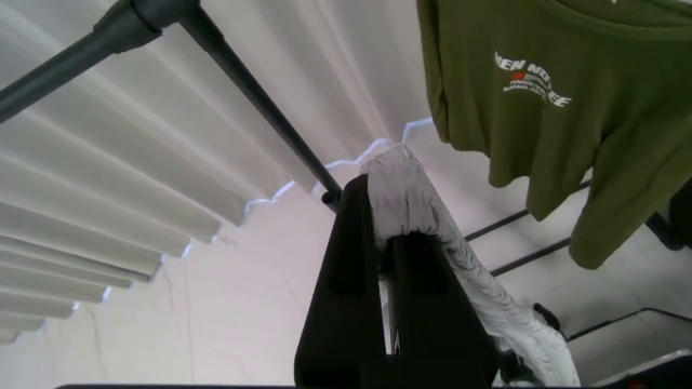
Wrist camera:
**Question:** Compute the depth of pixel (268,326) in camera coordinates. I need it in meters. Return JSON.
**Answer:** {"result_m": 1.36}

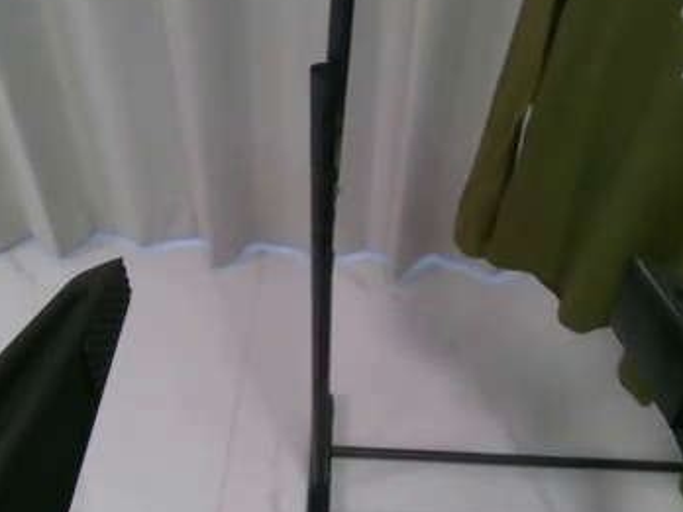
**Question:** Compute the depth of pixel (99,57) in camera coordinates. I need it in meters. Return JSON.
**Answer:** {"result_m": 1.23}

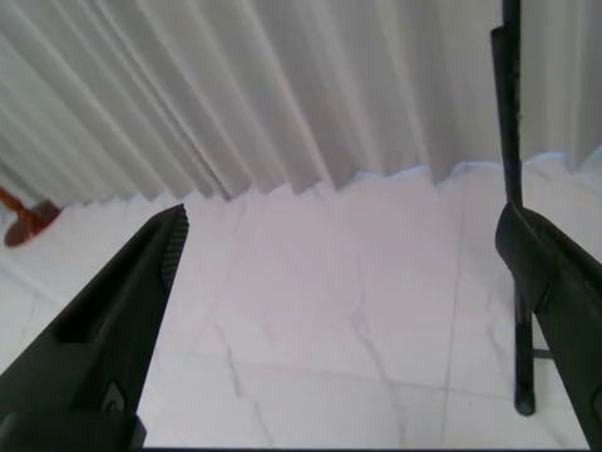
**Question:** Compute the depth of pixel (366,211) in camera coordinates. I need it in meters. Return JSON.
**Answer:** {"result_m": 1.48}

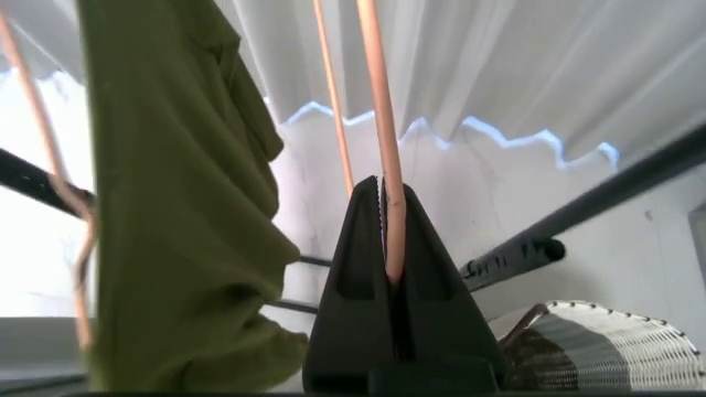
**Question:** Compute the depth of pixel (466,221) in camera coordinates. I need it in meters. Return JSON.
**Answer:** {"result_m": 1.14}

